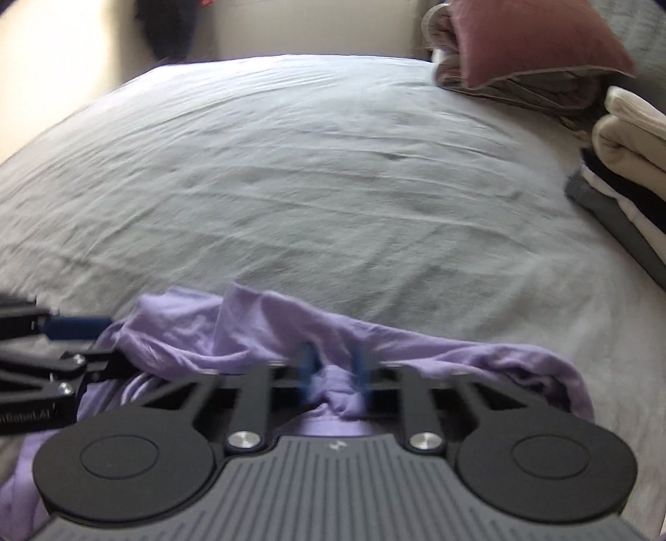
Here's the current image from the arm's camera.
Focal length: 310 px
Distance of point (192, 518) from the lens? Answer in millimetres. Return JSON.
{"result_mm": 34}

camera to point (518, 147) distance pls
Answer in millimetres. Return JSON.
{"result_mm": 386}

What is the depth value of point (219, 319)? Answer in millimetres. Return JSON.
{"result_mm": 143}

What depth does the camera see point (127, 306) at? Answer in millimetres. Return JSON.
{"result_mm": 186}

I'm checking: point (490, 214) further than 100 mm from the camera? Return JSON.
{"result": true}

How much is the distance from point (219, 319) to point (135, 133)? Answer in millimetres. Return JSON.
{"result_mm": 551}

